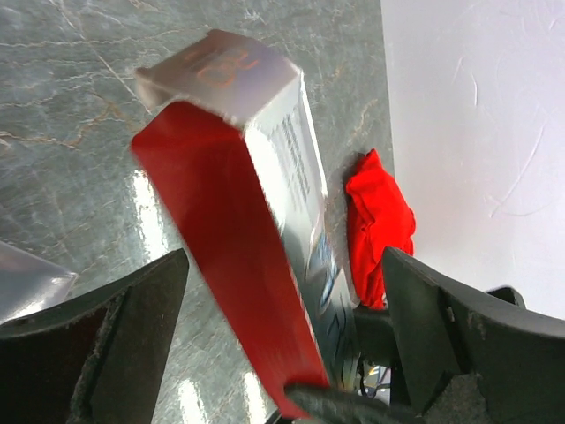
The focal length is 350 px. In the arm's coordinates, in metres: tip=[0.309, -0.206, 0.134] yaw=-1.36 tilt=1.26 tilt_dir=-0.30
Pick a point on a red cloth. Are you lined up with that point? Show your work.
Red cloth: at (381, 221)
Going straight down, the gripper lands at: (283, 256)
Offset right in the picture ≈ 0.388 m
Offset up in the picture ≈ 0.046 m
Picture right, in the arm's axes = (cos(yaw), sin(yaw)) = (cos(-1.36), sin(-1.36)) = (0.209, -0.978)
Picture up, in the arm's axes = (-sin(yaw), cos(yaw)) = (0.978, 0.209)
Move = offset right * picture right + offset up * picture up = 0.388 * (0.209, -0.978) + 0.046 * (0.978, 0.209) = (0.126, -0.370) m
Target = tip + move = (0.309, -0.206) + (0.126, -0.370) = (0.435, -0.576) m
Length of the move = sqrt(0.126^2 + (-0.370)^2) = 0.391 m
Lined up (within 0.02 m)? 0.391 >= 0.02, so no
